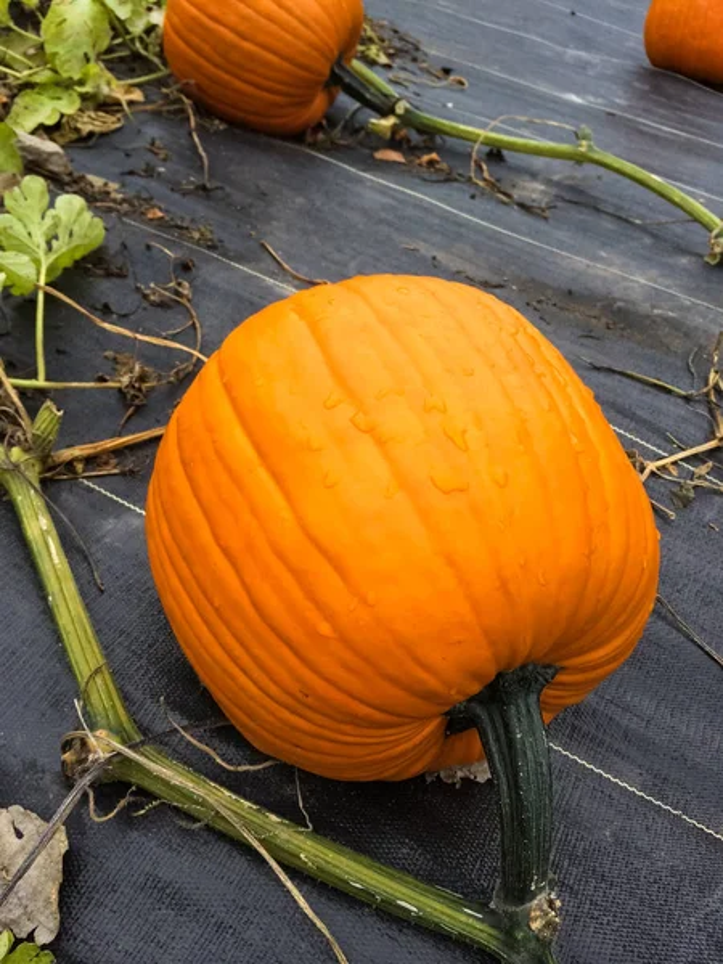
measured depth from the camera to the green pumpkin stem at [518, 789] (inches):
29.2
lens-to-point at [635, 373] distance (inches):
44.4
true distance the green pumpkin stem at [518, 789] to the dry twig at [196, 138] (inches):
30.1
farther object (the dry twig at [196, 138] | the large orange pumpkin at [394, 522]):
dry twig
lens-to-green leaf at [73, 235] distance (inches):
41.3
